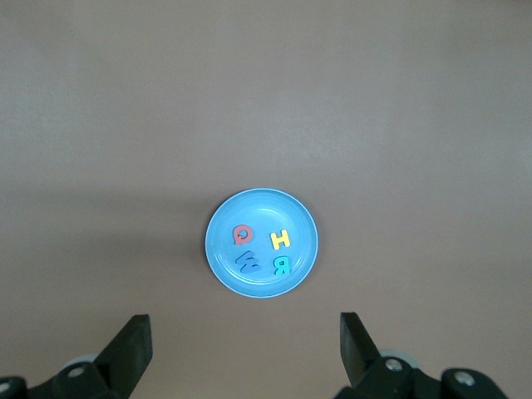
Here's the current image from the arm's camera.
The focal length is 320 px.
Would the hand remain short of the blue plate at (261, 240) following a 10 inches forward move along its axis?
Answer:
Yes
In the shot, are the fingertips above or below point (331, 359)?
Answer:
Above
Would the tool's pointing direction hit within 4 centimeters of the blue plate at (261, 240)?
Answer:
No
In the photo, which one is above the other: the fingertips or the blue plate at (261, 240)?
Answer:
The blue plate at (261, 240)
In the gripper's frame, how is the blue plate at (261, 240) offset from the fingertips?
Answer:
Right by 0.1 inches, down by 2.3 inches, forward by 16.1 inches
